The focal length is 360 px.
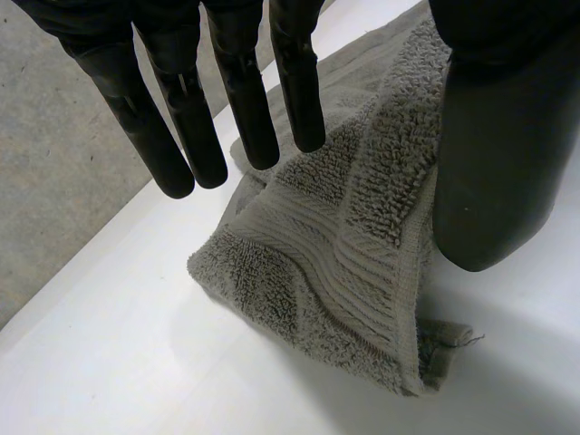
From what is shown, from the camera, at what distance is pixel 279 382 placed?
18.8cm

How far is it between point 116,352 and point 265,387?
0.19m

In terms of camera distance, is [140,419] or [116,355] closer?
[140,419]

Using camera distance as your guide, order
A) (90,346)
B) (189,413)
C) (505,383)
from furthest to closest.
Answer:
1. (90,346)
2. (189,413)
3. (505,383)

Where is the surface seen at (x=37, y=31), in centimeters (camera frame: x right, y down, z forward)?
(-40.1, -30.0, 55.9)

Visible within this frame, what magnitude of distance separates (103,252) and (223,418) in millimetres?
439

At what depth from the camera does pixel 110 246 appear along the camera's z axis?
0.55 metres

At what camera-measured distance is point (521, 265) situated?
0.505 ft

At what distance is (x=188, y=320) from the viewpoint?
0.915 ft

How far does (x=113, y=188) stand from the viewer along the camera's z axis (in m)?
0.67

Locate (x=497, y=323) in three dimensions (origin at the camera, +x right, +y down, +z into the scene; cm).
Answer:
(8.5, 4.2, 14.4)

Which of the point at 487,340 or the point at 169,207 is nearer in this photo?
the point at 487,340

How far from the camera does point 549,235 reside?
0.16 meters

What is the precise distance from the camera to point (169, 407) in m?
0.23

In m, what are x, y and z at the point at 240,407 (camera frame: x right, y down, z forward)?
(-0.027, 0.102, 0.193)

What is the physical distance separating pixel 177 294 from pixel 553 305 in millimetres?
272

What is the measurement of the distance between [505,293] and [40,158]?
699 millimetres

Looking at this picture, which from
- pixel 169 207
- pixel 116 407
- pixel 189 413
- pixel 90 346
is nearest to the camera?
pixel 189 413

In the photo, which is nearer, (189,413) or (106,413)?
(189,413)

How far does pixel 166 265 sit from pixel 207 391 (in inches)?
7.21

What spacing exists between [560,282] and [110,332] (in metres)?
0.36

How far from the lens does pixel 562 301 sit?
13.6 cm

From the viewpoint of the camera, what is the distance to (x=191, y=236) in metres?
0.38
